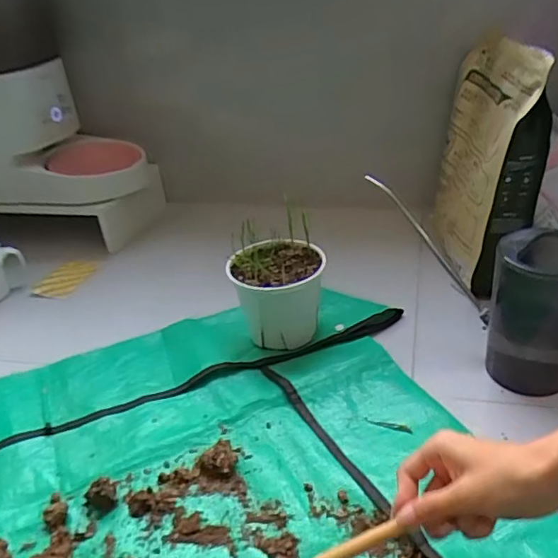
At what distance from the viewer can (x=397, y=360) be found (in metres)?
0.64

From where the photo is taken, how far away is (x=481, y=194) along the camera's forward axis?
66.3cm

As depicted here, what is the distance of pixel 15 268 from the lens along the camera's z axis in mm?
819

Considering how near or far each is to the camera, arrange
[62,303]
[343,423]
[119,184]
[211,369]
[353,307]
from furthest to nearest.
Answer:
[119,184]
[62,303]
[353,307]
[211,369]
[343,423]

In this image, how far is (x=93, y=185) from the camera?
2.923 feet

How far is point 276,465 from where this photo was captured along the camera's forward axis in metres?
0.53

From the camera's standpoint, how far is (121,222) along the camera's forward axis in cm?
98.2

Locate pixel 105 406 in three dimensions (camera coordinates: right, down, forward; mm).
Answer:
(-188, 139, 626)

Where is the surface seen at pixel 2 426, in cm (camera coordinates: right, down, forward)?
(-28.3, 15.2, 59.9)

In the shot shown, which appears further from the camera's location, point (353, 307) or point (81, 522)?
point (353, 307)

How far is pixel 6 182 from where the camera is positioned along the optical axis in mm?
890

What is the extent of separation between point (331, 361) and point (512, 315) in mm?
207

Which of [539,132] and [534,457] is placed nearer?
[534,457]

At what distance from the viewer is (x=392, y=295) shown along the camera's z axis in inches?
31.27

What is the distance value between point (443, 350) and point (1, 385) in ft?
1.67

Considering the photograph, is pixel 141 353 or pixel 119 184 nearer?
pixel 141 353

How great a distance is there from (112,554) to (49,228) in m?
0.62

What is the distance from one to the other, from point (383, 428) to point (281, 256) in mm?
239

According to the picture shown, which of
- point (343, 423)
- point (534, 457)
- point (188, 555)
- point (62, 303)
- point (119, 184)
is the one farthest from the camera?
point (119, 184)

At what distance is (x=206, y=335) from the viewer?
0.70 metres

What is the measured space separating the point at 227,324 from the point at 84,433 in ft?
0.71

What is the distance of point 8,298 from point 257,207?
462 millimetres

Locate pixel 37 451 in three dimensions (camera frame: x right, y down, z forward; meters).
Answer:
(-0.237, 0.171, 0.572)
